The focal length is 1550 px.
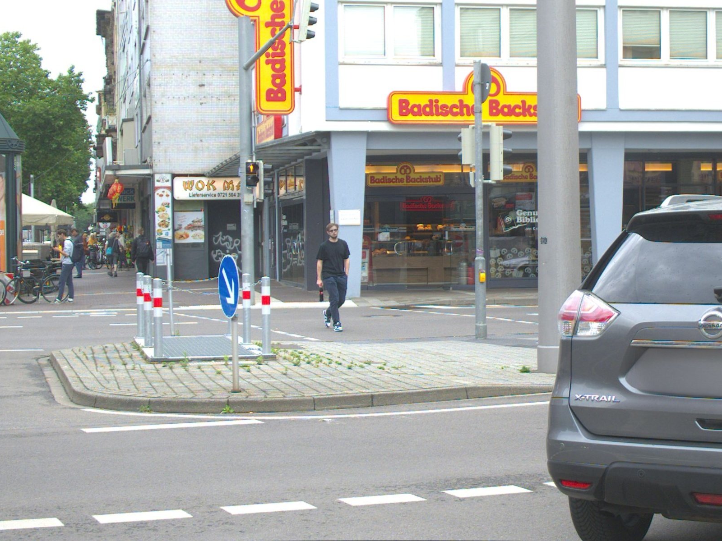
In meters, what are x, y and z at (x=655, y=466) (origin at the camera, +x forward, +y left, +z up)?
(6.22, -1.19, -0.79)

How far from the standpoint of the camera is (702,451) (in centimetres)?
606

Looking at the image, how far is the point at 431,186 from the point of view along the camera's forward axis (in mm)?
38886

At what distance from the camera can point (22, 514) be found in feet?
28.1

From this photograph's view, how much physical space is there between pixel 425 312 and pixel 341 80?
23.1 feet

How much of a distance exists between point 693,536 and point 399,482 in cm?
328

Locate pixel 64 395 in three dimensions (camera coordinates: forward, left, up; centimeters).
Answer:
(1599, 306, -128)

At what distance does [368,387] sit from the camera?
14791mm

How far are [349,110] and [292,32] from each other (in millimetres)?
3209

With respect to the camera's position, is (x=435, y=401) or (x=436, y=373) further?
(x=436, y=373)

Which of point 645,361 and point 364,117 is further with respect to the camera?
point 364,117

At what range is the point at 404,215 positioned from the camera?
45.7m

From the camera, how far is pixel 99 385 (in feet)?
51.1

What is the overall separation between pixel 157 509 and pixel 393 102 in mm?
26676

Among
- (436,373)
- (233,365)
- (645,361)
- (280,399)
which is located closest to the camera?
(645,361)

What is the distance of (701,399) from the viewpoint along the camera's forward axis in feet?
20.0

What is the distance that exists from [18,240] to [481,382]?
2929 centimetres

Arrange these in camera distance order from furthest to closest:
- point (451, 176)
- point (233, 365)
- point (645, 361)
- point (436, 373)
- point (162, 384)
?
1. point (451, 176)
2. point (233, 365)
3. point (436, 373)
4. point (162, 384)
5. point (645, 361)

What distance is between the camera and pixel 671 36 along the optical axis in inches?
1419

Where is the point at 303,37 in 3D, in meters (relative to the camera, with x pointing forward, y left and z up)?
(36.79, 1.37, 5.52)

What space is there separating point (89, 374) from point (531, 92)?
1999 centimetres

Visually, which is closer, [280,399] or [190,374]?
[280,399]

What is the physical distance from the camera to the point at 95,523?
8386 mm
